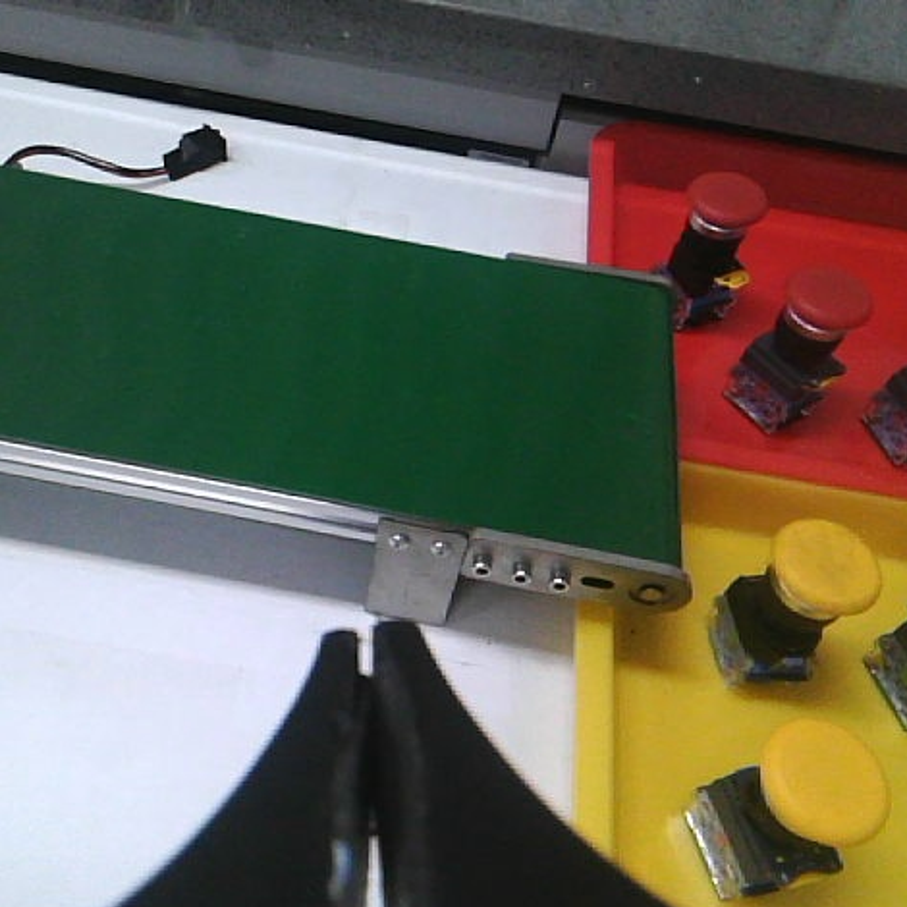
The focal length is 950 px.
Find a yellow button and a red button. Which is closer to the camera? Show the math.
Yellow button: pixel (824, 786), depth ~ 28.6 cm
Red button: pixel (726, 197), depth ~ 46.0 cm
Depths: 28.6 < 46.0
Closer to the camera: yellow button
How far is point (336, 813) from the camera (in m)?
0.074
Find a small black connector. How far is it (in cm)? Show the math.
Pixel: (203, 145)
Edge pixels: (164, 163), (225, 139)
Span in the image = sqrt((225 - 164)**2 + (163 - 139)**2) = 66 px
True span ~ 3.9 cm
Depth = focal length * true span / span in the image = 950 * 3.9 / 66 = 56.1 cm
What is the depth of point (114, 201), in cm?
43.3
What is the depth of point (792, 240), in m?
0.566
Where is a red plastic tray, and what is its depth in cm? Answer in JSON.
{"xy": [902, 226], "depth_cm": 57.6}
